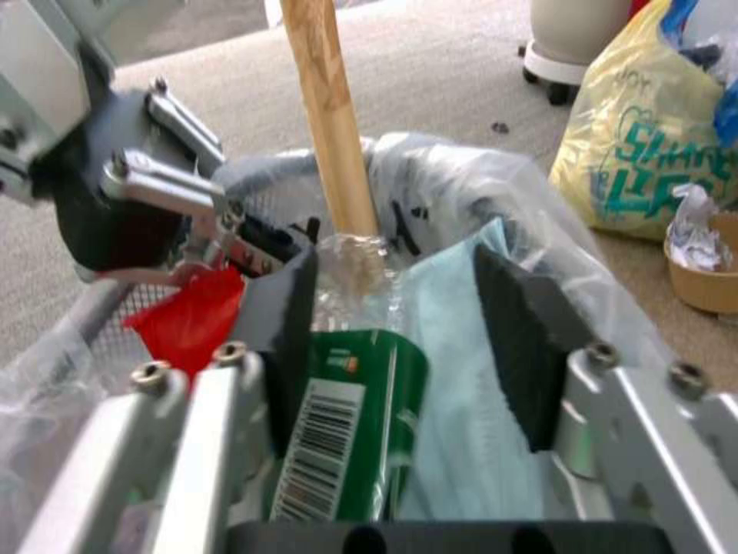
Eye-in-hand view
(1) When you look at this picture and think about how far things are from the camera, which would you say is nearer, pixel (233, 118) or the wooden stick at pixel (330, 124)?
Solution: The wooden stick at pixel (330, 124)
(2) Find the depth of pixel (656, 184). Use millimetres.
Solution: 641 mm
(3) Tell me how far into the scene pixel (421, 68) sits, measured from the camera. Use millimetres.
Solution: 1547 mm
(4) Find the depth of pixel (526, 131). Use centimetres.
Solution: 109.6 cm
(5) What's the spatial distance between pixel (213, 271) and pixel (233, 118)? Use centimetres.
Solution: 120.3 cm
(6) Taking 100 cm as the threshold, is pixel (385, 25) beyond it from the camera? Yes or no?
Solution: Yes
